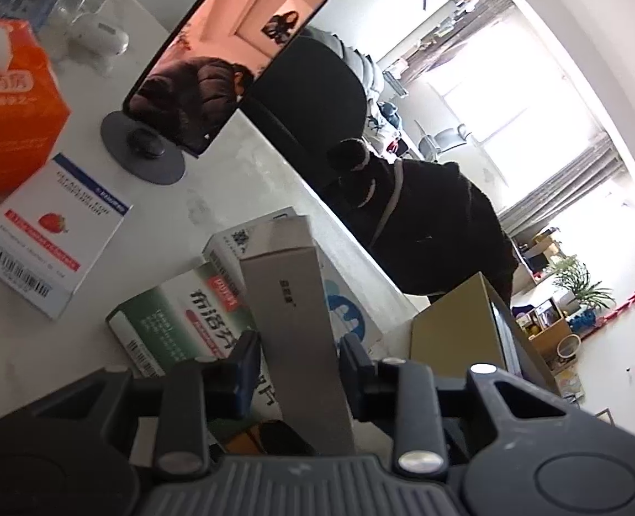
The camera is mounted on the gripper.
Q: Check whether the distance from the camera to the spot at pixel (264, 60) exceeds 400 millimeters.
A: No.
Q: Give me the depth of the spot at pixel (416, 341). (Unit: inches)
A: 19.4 inches.
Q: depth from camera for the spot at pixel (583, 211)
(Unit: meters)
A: 4.174 meters.
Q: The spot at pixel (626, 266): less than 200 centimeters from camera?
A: No.
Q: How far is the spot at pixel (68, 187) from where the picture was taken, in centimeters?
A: 19.8 centimeters.
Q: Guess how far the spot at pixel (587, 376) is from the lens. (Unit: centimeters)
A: 263.7 centimeters.
